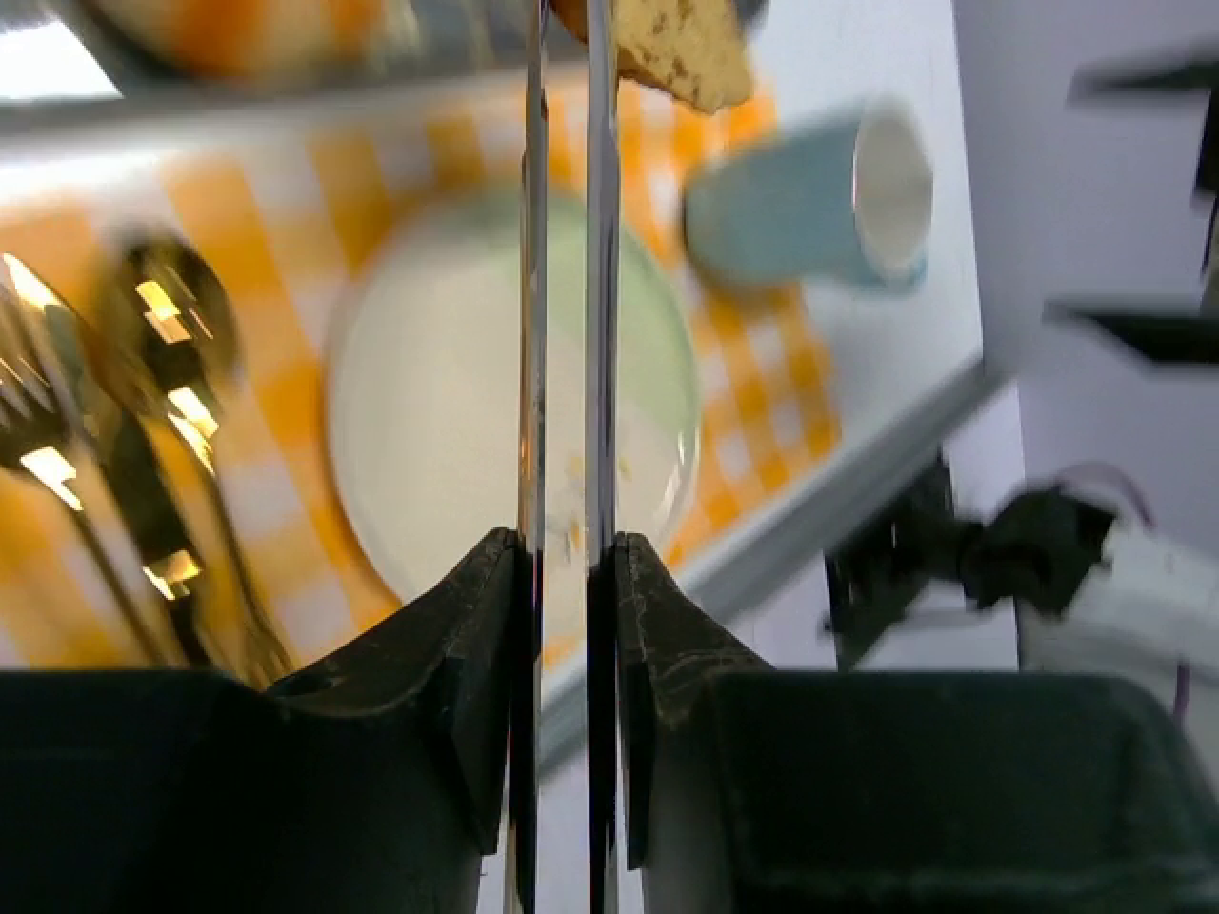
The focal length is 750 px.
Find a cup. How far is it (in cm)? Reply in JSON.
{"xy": [827, 198], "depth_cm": 34.1}
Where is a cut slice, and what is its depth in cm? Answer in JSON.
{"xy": [679, 46], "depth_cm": 20.9}
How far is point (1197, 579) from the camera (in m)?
0.475
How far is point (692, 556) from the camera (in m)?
0.441
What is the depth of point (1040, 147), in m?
0.676
